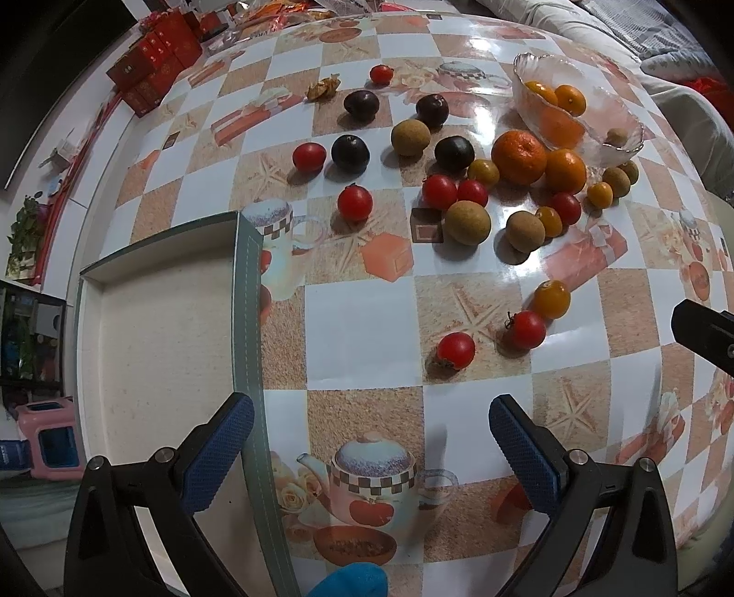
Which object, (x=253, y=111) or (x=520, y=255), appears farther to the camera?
(x=253, y=111)

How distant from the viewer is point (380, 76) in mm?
186

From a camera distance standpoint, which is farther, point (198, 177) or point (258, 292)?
point (198, 177)

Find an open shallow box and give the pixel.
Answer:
[156, 348]

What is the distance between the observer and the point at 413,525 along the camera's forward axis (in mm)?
136

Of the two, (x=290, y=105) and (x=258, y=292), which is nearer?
(x=258, y=292)

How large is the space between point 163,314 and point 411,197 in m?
0.20

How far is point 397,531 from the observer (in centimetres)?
13.6

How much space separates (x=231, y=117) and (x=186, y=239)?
0.517ft

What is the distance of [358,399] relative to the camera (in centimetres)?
15.3

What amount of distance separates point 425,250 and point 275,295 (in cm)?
9.6

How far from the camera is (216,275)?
0.17m

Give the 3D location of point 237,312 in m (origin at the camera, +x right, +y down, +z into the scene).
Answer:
(-0.069, 0.000, 0.136)

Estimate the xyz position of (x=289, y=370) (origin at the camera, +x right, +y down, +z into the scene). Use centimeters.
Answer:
(-4.8, 3.3, 16.1)

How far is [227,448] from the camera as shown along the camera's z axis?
0.09 meters

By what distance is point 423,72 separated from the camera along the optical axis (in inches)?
7.79

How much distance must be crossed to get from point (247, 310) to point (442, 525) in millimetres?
173

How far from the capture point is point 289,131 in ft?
0.65
